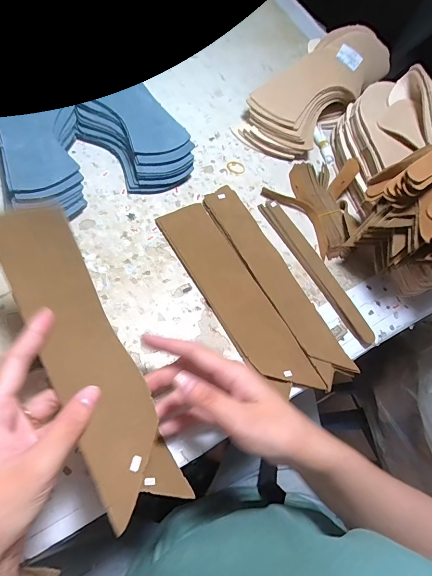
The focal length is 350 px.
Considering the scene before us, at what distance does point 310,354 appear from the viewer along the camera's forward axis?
0.34 meters

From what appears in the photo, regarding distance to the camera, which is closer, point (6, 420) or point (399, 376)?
point (6, 420)

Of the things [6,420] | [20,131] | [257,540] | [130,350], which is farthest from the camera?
[20,131]

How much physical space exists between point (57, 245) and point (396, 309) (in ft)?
1.16

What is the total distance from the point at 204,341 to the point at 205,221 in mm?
138

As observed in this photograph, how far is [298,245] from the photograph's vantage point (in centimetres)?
39.8

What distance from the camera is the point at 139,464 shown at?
0.751ft

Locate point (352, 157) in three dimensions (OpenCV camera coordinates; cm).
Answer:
(17.0, -16.2, 42.9)

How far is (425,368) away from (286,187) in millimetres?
333

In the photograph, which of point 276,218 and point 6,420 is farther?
point 276,218

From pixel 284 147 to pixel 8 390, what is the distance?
1.319 ft

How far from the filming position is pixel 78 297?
25.9 cm

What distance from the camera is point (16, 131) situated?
35.9 centimetres

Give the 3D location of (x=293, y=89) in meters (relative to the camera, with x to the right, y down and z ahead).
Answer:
(0.097, -0.249, 0.433)

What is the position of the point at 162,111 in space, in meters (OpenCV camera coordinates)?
(-0.062, -0.205, 0.402)

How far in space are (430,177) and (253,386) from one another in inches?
8.86

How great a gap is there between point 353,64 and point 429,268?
302mm

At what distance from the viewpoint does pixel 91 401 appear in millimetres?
227

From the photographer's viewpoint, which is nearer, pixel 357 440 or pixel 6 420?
pixel 6 420

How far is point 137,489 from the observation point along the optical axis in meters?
0.22

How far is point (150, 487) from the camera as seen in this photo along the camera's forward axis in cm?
27.6

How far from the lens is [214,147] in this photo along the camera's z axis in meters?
0.45

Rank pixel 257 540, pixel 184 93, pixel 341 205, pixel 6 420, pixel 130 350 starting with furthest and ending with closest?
pixel 184 93, pixel 341 205, pixel 130 350, pixel 257 540, pixel 6 420
